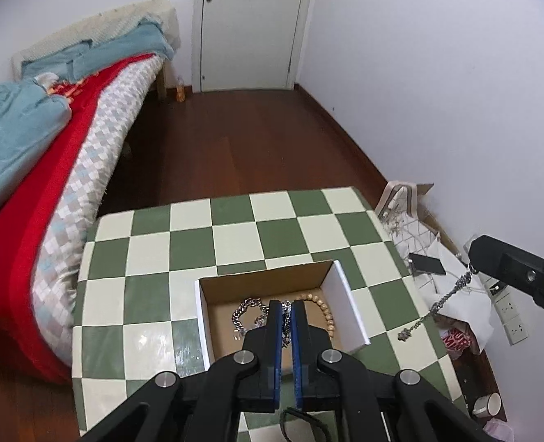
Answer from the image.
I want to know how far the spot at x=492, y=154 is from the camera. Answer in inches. About 23.0 inches
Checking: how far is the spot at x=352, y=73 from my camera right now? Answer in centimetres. About 129.8 centimetres
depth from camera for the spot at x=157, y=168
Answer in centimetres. About 120.1 centimetres
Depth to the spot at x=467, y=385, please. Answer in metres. About 0.561 metres
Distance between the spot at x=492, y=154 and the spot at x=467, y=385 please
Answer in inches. About 33.0 inches
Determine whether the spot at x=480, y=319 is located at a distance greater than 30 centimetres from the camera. Yes
